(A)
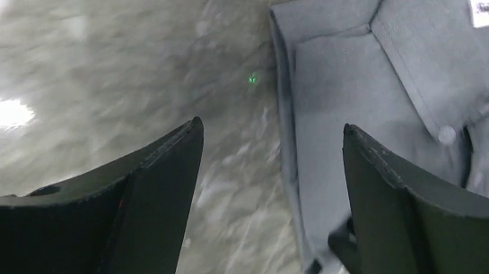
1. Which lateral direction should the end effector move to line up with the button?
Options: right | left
right
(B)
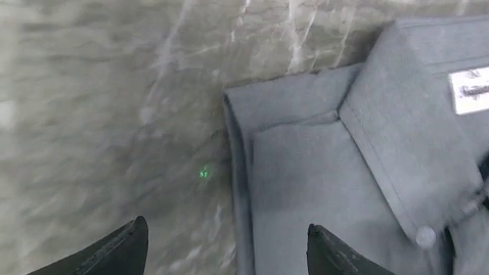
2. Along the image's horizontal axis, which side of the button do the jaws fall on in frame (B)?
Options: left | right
left
